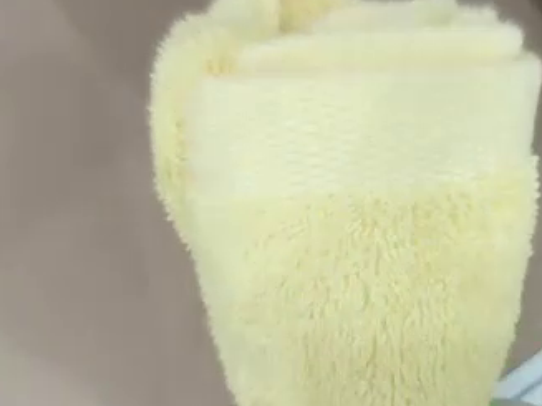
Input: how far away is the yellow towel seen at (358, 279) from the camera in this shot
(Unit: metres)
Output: 0.094 m.
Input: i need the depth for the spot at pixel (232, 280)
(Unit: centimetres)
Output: 10.0 cm.
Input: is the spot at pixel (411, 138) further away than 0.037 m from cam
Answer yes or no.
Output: Yes.
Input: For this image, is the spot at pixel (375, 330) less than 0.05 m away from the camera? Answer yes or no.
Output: No.
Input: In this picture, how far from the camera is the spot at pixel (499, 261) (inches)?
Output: 3.7 in.
